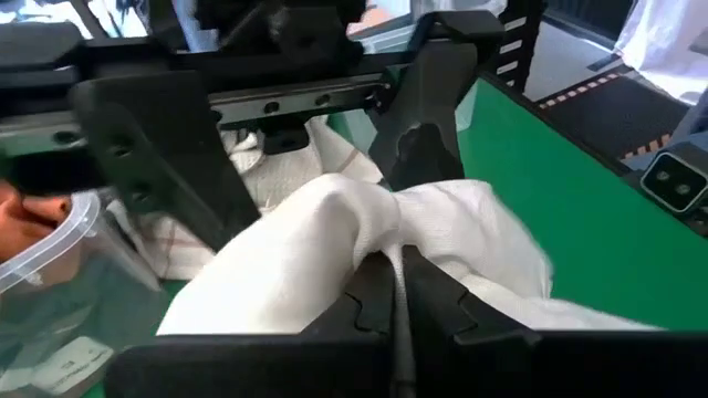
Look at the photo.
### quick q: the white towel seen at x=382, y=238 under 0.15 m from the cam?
Yep

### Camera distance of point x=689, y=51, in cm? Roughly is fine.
About 145 cm

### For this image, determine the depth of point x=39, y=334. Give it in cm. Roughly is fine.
About 24 cm

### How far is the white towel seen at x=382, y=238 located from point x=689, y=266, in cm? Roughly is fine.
About 32 cm

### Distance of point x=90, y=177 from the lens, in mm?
About 122 mm

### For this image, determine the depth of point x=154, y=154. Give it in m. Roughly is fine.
About 0.10 m

